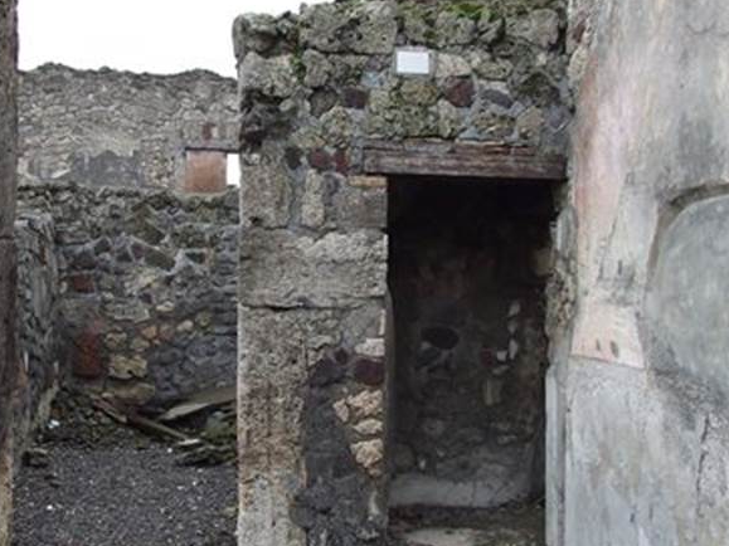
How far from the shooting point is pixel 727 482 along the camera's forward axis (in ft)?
9.08

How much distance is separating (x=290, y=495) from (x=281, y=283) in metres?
0.89

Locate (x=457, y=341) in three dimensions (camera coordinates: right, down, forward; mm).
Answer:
(494, 367, 5262)

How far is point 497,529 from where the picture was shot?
16.2 feet

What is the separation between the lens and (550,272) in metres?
4.55

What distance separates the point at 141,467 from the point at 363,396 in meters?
2.96

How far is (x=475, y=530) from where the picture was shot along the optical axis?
4900 millimetres

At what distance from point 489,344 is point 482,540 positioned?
1057mm

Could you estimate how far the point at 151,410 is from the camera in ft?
25.9

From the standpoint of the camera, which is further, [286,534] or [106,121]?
[106,121]

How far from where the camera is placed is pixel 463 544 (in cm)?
466

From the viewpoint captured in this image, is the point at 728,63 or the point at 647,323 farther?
the point at 647,323

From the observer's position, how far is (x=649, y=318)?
3.33 metres

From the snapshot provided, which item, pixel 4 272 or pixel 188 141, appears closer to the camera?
pixel 4 272

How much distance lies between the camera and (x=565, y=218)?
4.31 m

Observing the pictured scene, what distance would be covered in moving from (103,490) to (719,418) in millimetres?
4035

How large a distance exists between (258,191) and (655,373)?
68.6 inches

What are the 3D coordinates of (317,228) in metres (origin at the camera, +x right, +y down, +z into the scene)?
(-0.20, -0.19, 4.10)

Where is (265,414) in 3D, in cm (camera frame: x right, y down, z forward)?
(-42, 60, 406)

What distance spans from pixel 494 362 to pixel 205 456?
2.42 metres

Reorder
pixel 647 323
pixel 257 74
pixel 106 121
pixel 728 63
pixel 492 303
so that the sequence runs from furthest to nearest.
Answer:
pixel 106 121
pixel 492 303
pixel 257 74
pixel 647 323
pixel 728 63

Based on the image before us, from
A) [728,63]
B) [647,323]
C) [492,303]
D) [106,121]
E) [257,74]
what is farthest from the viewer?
[106,121]

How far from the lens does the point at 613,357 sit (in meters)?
3.66
